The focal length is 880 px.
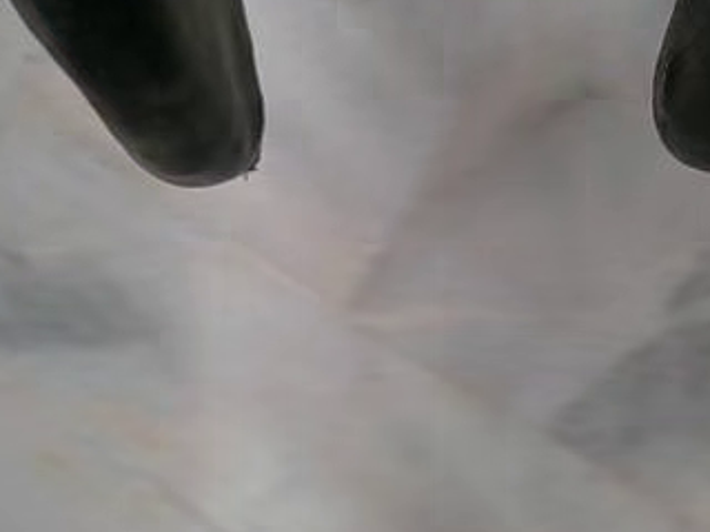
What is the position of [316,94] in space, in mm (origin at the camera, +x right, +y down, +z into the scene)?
(-27, -122, 626)

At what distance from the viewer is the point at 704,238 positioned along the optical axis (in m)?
0.626

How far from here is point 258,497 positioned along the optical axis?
0.659 m

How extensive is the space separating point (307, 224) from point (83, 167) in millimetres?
162

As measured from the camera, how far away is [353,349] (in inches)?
25.37

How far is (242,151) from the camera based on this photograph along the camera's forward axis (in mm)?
103

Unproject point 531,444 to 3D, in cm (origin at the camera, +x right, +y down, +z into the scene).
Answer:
(12.8, 12.8, 64.3)

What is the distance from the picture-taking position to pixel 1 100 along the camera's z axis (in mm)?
639

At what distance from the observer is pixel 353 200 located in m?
0.636

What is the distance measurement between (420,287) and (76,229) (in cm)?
24.6

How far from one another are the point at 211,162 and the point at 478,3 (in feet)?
1.786

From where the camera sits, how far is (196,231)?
0.645 meters

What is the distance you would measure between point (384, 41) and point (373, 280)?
0.170 m

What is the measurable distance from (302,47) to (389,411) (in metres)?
0.264

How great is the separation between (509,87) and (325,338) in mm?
221

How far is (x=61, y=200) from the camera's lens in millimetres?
649

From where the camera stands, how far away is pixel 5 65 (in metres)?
0.636

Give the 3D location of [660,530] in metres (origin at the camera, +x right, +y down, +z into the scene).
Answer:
(0.229, 0.199, 0.660)
